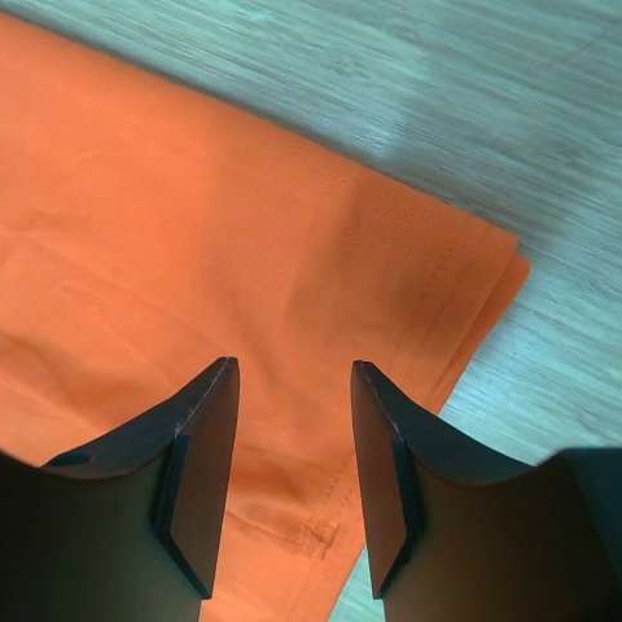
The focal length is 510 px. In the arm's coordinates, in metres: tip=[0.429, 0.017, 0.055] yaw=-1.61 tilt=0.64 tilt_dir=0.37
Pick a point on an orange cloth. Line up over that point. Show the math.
Orange cloth: at (101, 230)
Going straight down, the gripper lands at: (324, 330)
Gap right in the picture ~ -0.092 m
Gap up in the picture ~ 0.031 m
Picture right, in the arm's axes = (cos(yaw), sin(yaw)) = (cos(-1.61), sin(-1.61)) = (-0.039, -0.999)
Picture up, in the arm's axes = (-sin(yaw), cos(yaw)) = (0.999, -0.039)
Move = gap right * picture right + gap up * picture up = -0.092 * (-0.039, -0.999) + 0.031 * (0.999, -0.039) = (0.035, 0.091) m
Goal = tip + move = (0.429, 0.017) + (0.035, 0.091) = (0.464, 0.108) m
Length of the move = sqrt(0.035**2 + 0.091**2) = 0.097 m
Lined up already (within 0.02 m)? 0.097 >= 0.02, so no
